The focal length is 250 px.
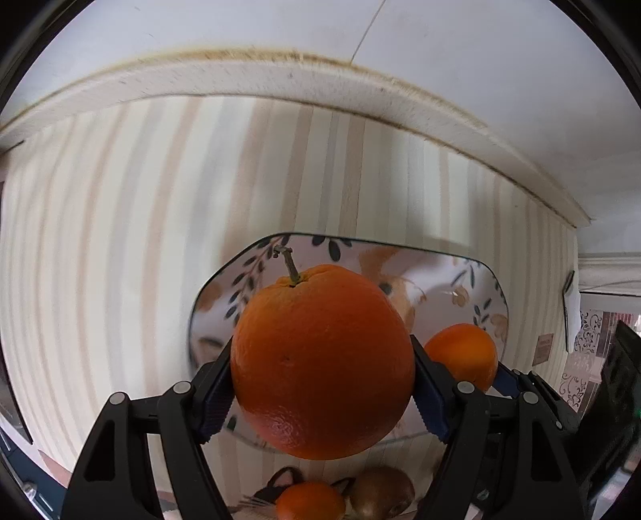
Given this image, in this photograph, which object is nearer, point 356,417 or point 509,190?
point 356,417

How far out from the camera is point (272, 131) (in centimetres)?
17.2

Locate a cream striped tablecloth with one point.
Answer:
(120, 239)

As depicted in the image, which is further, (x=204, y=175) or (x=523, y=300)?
(x=523, y=300)

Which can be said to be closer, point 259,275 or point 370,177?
point 259,275

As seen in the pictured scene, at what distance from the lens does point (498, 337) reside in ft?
0.646

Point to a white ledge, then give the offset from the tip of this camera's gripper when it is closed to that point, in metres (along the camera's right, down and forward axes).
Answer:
(240, 80), offset (-0.065, -0.188, 0.014)

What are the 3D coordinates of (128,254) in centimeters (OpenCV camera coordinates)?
(-15.1, -1.4, 14.8)

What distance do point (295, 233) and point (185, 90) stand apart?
6.64 inches

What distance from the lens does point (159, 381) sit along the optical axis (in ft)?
0.505

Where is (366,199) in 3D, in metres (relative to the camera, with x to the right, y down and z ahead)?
(0.036, -0.058, 0.189)

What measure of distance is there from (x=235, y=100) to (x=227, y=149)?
51mm

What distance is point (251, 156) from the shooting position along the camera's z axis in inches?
6.65

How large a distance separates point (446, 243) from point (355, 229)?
93mm

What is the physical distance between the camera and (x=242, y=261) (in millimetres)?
144

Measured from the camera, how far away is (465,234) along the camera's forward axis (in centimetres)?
21.4

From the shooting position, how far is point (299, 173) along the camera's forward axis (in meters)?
0.177

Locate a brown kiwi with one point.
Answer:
[383,495]

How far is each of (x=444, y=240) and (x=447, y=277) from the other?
3.9 centimetres

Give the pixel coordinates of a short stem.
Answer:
(290, 264)

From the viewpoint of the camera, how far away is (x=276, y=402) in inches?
2.87
